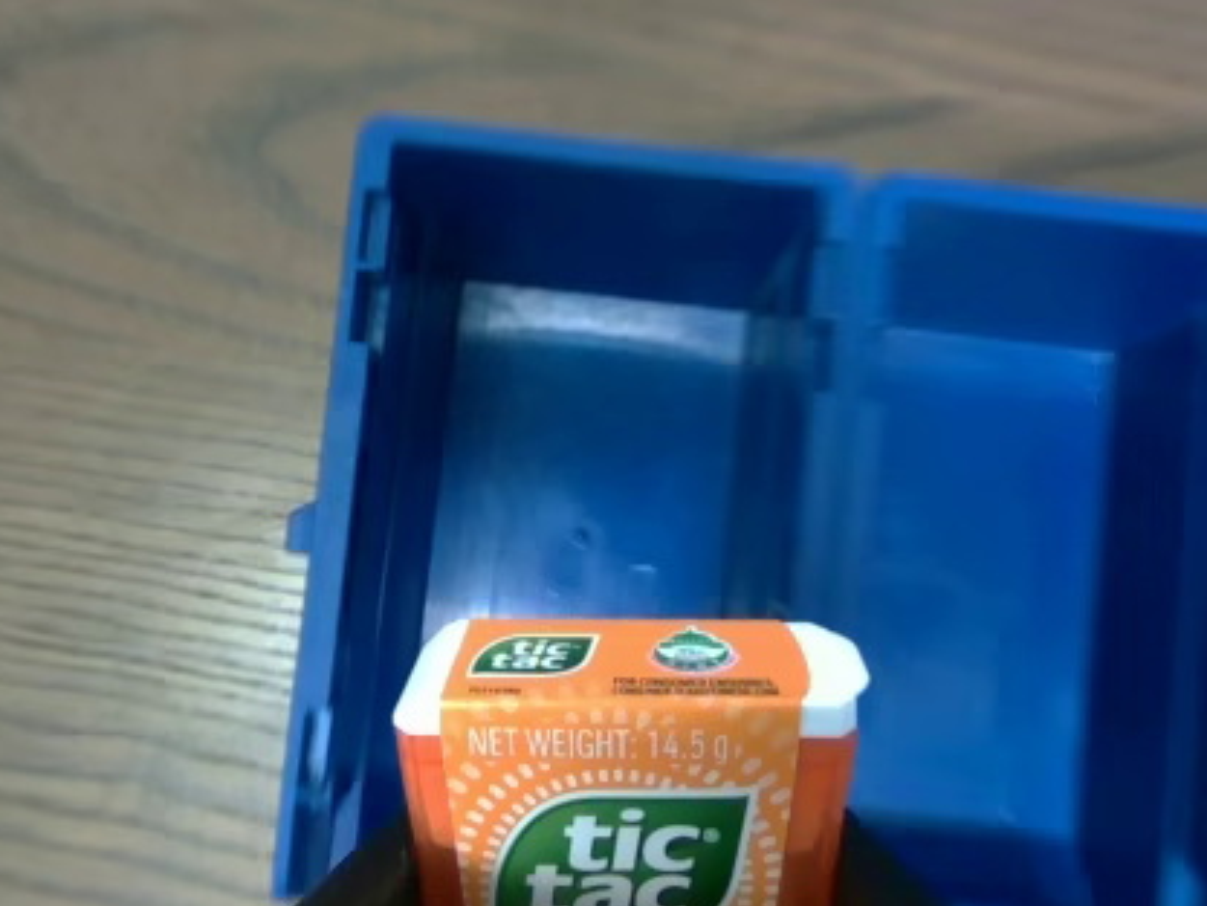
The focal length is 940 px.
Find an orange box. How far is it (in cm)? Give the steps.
Position in the image: (623, 748)
Endpoints: (412, 827), (837, 827)
Span in pixels = 837 − 412 = 425 px
True span ≈ 3.5 cm
Depth = focal length × true span ÷ span in pixels = 940 × 3.5 ÷ 425 = 7.7 cm
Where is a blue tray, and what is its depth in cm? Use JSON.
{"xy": [1101, 444], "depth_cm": 26.2}
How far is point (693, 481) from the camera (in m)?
0.262
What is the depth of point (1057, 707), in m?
0.257
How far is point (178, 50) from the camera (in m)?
0.269
